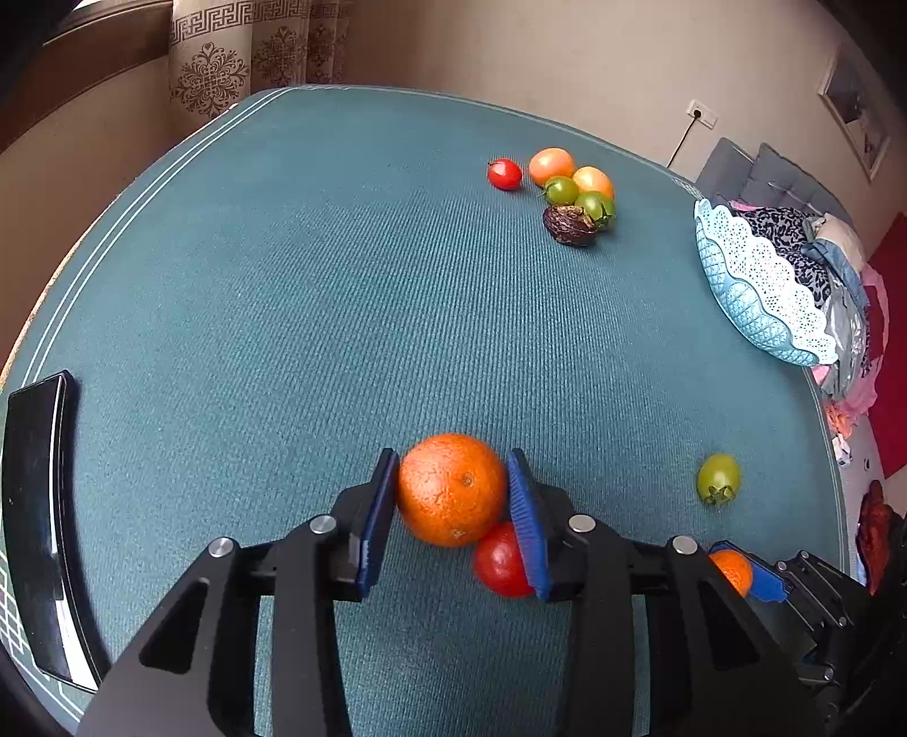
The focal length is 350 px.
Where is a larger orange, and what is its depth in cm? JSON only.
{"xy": [452, 497], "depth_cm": 10.1}
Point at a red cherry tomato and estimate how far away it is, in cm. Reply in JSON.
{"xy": [499, 569], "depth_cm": 10.0}
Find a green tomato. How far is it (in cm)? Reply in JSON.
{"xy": [719, 474], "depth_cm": 13.6}
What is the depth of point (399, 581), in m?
0.109
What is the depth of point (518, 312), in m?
0.186
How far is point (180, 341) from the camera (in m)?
0.132
